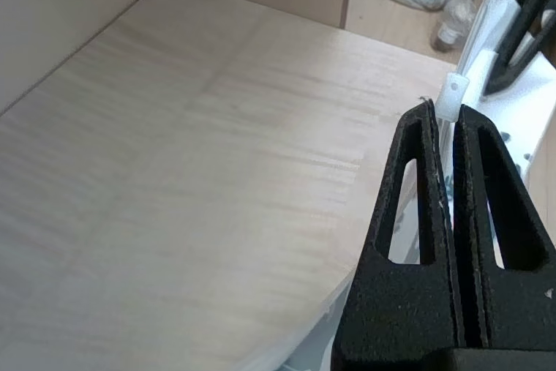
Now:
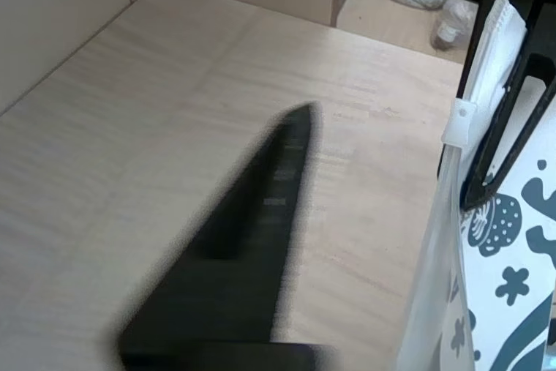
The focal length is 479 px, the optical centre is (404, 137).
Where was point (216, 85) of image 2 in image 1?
[224, 86]
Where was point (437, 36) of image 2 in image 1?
[438, 37]
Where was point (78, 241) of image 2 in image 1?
[83, 245]
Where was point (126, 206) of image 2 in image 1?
[132, 209]
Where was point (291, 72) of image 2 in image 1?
[300, 74]
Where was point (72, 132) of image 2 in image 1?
[76, 132]
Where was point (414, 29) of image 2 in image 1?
[414, 30]
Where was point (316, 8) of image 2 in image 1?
[324, 6]
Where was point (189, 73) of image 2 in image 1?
[197, 73]
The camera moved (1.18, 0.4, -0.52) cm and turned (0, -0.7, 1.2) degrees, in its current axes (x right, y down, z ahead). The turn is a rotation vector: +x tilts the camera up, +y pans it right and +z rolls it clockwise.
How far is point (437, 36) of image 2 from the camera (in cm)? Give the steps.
Same point in image 1: (438, 37)
Lens distortion: small
Without the rotation = (438, 37) rotated by (0, 0.7, -1.2) degrees = (442, 36)
Parallax in x = 442 - 437 = 5 px, too small to triangulate
Estimated depth: about 156.0 cm
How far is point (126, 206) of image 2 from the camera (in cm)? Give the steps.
Same point in image 1: (132, 209)
Lens distortion: small
Without the rotation = (132, 209) rotated by (0, 0.7, -1.2) degrees = (141, 214)
Parallax in x = 141 - 126 = 15 px
Pixels from centre = 141 - 404 = -263 px
Depth = (focal length * move right - pixels from centre * move ahead) / parallax = (479 * 1.18 - (-263) * (-0.52)) / 15 = (565.22 - 136.76) / 15 = 428.46 / 15 = 28.6 cm
